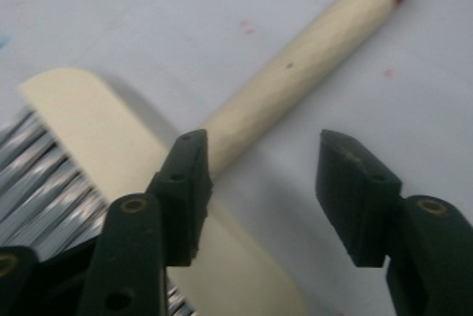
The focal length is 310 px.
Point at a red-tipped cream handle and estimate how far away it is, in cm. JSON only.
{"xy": [358, 12], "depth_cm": 14.1}
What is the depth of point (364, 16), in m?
0.142
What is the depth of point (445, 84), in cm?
14.4
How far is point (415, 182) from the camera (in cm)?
13.2
